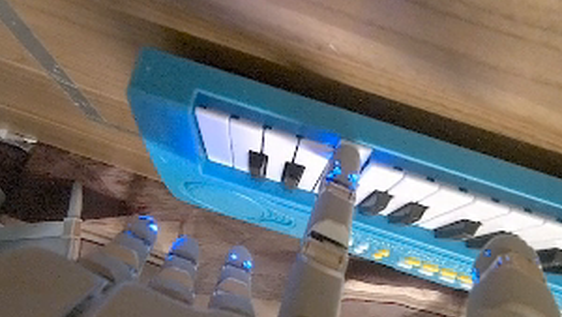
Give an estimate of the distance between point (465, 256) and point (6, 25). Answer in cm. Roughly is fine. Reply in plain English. The vector from point (465, 256) to point (6, 25) has a length of 29 cm.
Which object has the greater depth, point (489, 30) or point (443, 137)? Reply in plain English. For point (489, 30) versus point (443, 137), the deeper object is point (443, 137).
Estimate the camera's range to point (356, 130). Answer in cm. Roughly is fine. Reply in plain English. Point (356, 130) has a depth from the camera of 18 cm.
